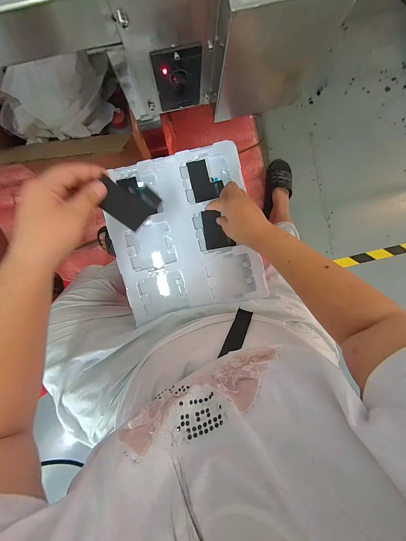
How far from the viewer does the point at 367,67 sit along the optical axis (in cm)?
92.4

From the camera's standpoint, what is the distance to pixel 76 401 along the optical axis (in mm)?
384

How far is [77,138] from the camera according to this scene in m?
0.596

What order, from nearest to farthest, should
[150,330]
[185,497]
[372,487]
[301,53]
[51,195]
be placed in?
[372,487] → [185,497] → [51,195] → [150,330] → [301,53]

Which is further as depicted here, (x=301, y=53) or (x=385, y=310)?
(x=301, y=53)

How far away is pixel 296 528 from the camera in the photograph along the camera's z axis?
11.5 cm

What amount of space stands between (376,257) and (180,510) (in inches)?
47.49

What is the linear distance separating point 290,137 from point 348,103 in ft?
0.933

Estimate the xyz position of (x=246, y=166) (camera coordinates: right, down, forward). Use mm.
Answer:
(179, -429, 921)

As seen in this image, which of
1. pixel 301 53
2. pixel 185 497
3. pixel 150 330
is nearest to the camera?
pixel 185 497

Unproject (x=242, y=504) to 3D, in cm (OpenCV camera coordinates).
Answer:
(2.4, 14.1, 13.4)

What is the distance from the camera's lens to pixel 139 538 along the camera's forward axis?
0.432 feet

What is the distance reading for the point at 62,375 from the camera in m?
0.386

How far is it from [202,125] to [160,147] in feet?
1.640

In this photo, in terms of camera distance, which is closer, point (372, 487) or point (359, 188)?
point (372, 487)

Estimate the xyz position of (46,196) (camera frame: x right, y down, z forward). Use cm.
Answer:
(-15.5, -7.4, 22.0)

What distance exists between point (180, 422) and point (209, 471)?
1.66 inches

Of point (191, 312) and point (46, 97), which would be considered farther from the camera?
point (46, 97)

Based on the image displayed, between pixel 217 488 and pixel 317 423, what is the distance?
0.077m

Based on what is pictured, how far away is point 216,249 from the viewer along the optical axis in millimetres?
454

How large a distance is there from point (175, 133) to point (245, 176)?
32.2cm

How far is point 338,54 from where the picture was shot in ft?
2.970

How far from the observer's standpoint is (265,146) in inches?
35.84
